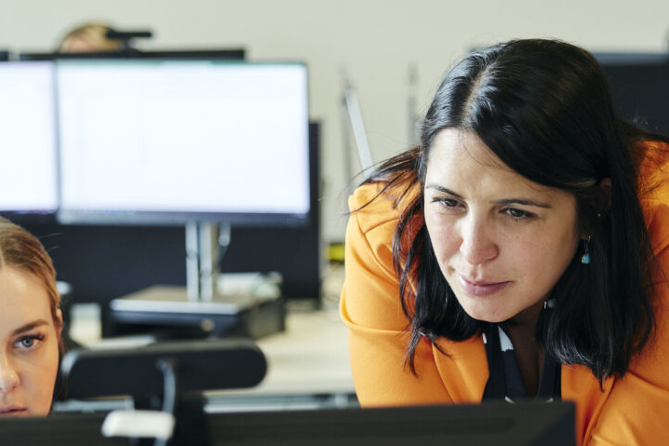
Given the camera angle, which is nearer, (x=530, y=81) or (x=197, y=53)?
(x=530, y=81)

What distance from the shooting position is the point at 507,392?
1.31 m

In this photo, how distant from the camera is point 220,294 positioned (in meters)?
2.73

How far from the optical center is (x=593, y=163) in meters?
1.22

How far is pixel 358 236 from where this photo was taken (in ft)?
4.45

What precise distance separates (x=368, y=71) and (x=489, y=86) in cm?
360

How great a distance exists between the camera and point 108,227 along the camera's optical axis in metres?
2.91

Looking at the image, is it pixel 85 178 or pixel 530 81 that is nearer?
pixel 530 81

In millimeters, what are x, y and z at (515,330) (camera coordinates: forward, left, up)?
(1360, -196, -116)

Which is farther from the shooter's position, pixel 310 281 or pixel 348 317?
pixel 310 281

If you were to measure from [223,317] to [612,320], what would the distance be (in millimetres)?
1439

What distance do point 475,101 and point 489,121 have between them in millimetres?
29

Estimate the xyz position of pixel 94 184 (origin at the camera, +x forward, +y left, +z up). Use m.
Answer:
(2.68, 0.52, 0.08)

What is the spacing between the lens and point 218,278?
2.95 meters

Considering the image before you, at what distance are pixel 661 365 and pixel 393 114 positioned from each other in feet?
11.9

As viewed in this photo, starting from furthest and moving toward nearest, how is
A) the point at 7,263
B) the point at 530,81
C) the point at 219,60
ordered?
the point at 219,60 > the point at 7,263 > the point at 530,81

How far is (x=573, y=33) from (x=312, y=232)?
2.27 metres

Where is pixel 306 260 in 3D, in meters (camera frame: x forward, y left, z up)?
(2.98, 0.07, -0.09)

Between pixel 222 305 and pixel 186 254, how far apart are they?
36 centimetres

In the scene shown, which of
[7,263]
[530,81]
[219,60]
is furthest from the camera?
[219,60]

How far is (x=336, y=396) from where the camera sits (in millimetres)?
2347

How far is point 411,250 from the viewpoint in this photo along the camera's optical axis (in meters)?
1.31

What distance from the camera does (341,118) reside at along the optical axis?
4.67 m
